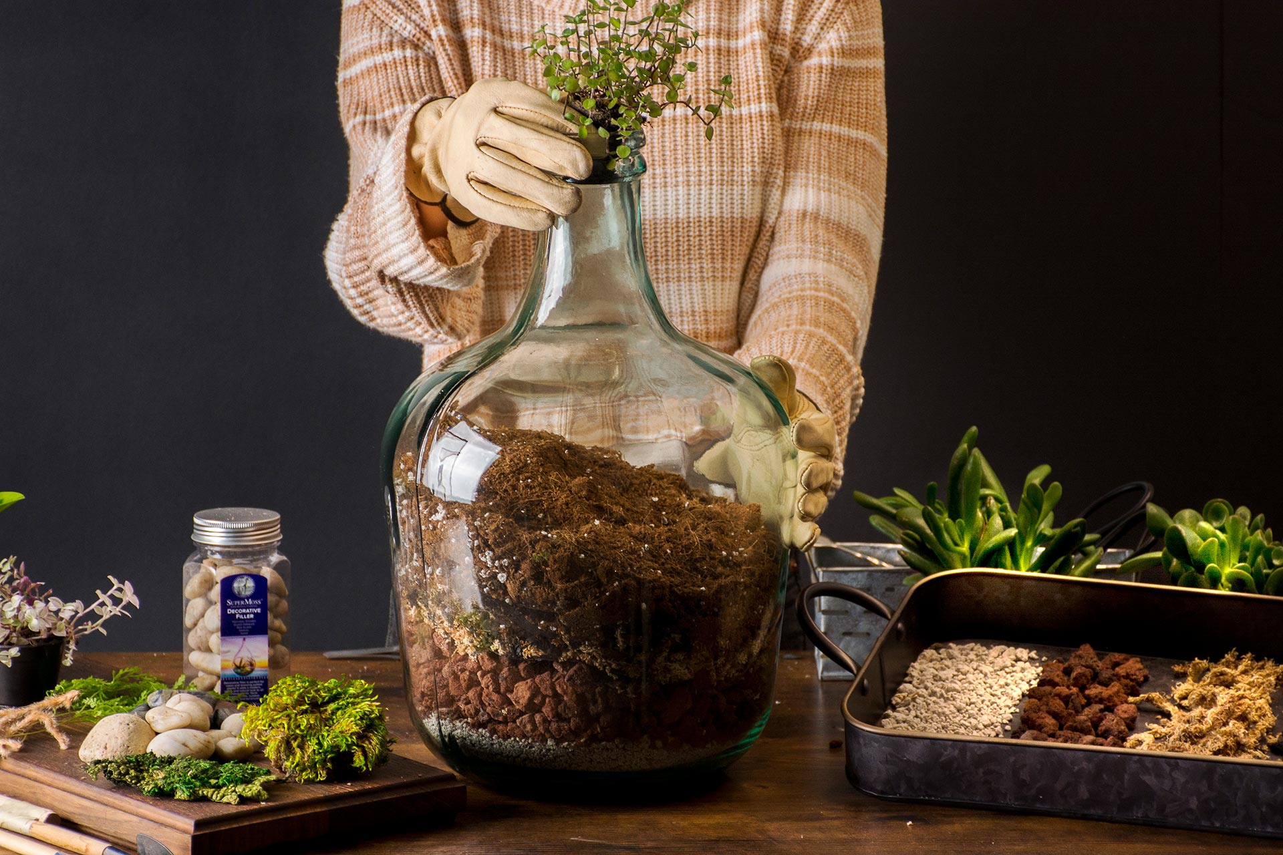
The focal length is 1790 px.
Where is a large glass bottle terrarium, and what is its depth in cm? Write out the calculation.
Location: (585, 530)
Edge pixels: (585, 775), (601, 171)
Size in pixels = √((601 − 585)² + (775 − 171)²) = 604 px
True size ≈ 41.2 cm
Distance from the camera = focal length × true size ÷ size in pixels = 1790 × 41.2 ÷ 604 = 122.1 cm
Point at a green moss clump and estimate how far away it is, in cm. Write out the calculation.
Location: (185, 777)
Edge pixels: (85, 767), (274, 779)
Size in pixels = √((274 − 85)² + (779 − 767)²) = 189 px
True size ≈ 12.4 cm
Distance from the camera = focal length × true size ÷ size in pixels = 1790 × 12.4 ÷ 189 = 117.4 cm
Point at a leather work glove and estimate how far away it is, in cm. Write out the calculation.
Location: (775, 457)
Edge pixels: (765, 357), (793, 546)
Size in pixels = √((793 − 765)² + (546 − 357)²) = 191 px
True size ≈ 14.0 cm
Distance from the camera = focal length × true size ÷ size in pixels = 1790 × 14.0 ÷ 191 = 131.2 cm
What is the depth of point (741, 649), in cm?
123.6
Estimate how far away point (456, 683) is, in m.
1.219
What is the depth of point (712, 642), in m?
1.209
